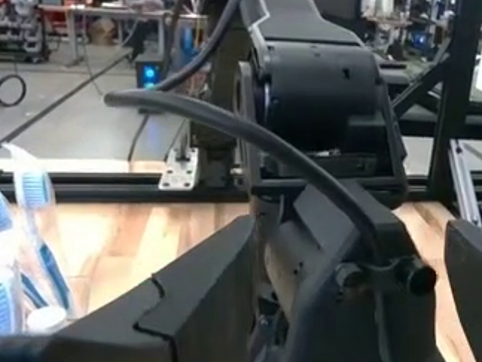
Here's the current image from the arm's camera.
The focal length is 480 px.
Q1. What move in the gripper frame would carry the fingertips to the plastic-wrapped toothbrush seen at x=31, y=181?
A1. Left: 7.3 in, down: 2.5 in, forward: 7.1 in

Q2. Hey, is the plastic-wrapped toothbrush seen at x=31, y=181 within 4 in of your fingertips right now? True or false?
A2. False

